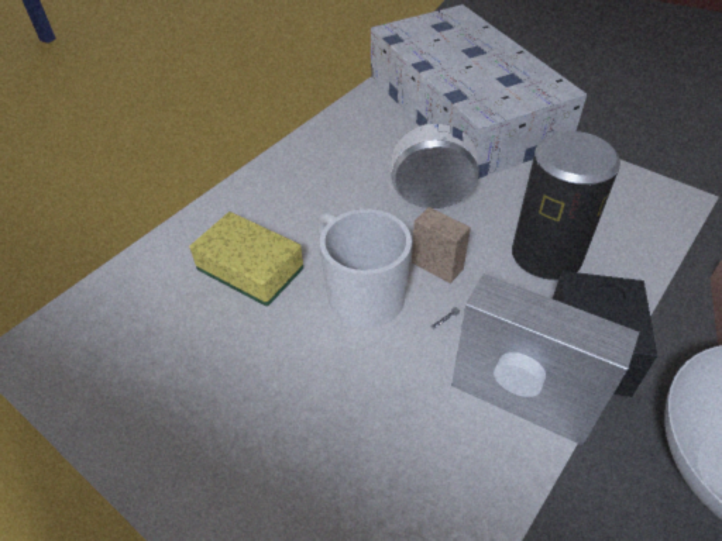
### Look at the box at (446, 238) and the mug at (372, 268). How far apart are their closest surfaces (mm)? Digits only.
22

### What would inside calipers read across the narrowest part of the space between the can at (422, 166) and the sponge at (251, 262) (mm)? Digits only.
118

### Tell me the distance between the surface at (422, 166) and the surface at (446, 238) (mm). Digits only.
95

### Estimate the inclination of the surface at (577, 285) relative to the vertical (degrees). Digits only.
90

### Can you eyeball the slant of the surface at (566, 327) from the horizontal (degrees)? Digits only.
0

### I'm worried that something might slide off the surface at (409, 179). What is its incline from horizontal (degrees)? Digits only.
90

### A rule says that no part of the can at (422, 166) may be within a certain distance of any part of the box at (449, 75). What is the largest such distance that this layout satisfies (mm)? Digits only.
15

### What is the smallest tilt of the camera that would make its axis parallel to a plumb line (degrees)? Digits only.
42

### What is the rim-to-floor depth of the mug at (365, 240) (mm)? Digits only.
70

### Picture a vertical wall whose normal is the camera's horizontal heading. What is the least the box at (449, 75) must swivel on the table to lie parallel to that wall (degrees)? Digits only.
64

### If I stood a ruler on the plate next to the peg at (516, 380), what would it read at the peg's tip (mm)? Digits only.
11

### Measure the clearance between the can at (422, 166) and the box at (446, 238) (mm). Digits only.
55

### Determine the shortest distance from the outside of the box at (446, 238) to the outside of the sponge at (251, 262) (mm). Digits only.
102

